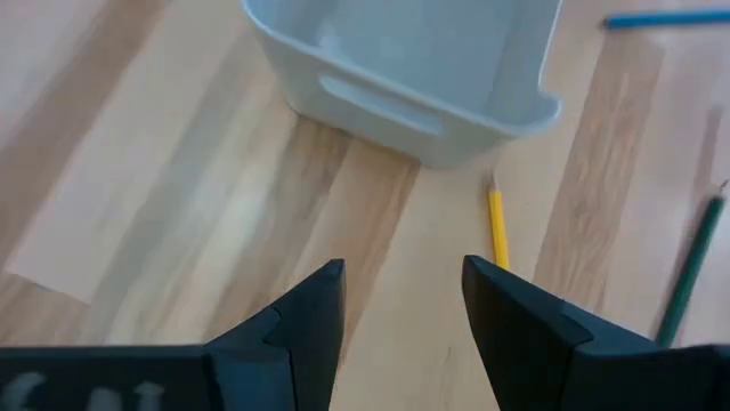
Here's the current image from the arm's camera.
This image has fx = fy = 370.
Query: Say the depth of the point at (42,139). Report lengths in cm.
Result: 19.5 centimetres.
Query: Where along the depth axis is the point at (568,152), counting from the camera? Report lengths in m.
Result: 0.247 metres.
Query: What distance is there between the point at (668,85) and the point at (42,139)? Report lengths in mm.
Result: 408 millimetres.
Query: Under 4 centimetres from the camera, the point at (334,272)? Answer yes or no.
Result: No.
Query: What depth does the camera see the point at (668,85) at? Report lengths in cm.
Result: 27.0 centimetres.
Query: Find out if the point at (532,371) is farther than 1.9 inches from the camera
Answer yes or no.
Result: Yes.
